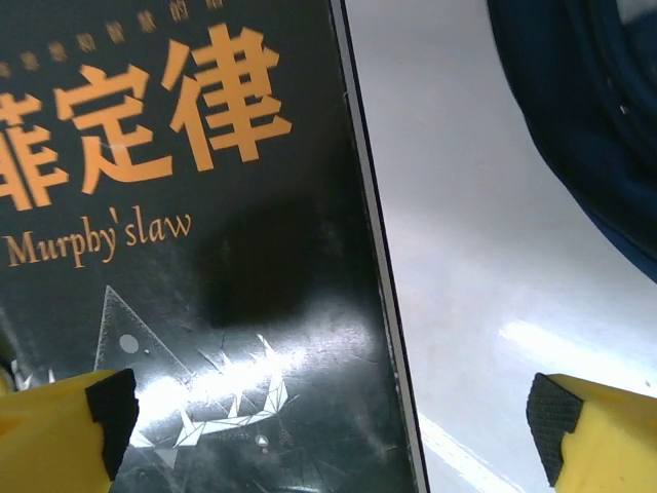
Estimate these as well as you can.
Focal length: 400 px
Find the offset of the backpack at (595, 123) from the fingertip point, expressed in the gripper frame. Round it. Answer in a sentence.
Shift 10 cm right, 5 cm up and 9 cm forward.
